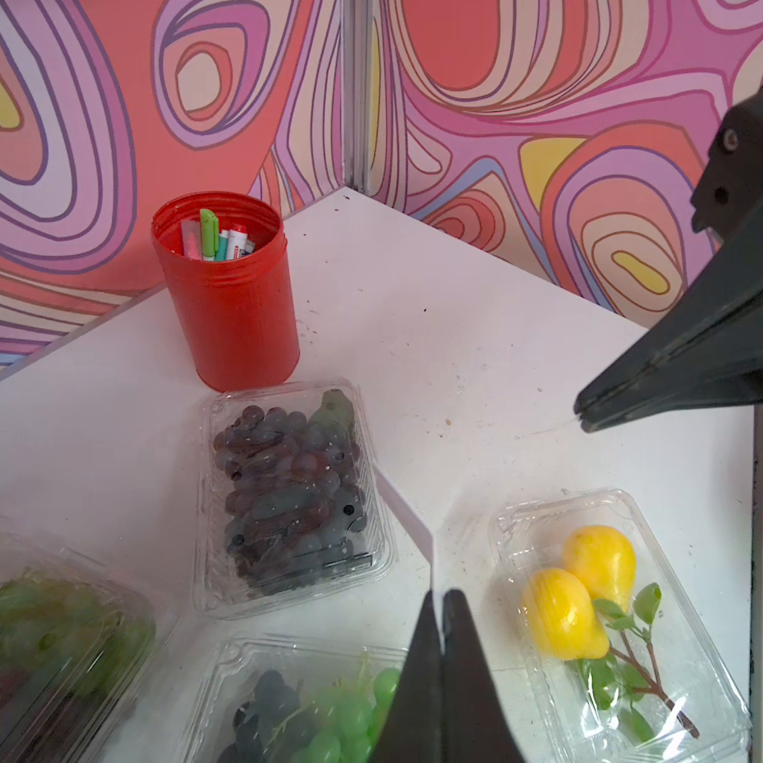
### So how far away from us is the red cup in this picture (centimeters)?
37.3 cm

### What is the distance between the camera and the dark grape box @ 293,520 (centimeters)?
30.2 cm

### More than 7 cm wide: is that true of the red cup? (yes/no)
yes

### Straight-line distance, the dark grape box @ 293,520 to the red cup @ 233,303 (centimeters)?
18.7 cm

